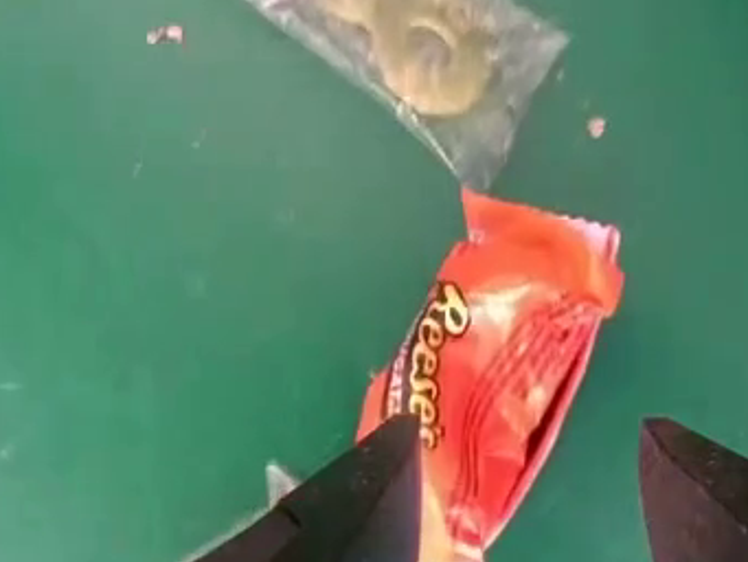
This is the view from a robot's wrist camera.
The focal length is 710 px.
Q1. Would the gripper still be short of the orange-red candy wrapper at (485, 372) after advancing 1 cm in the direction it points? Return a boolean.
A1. True

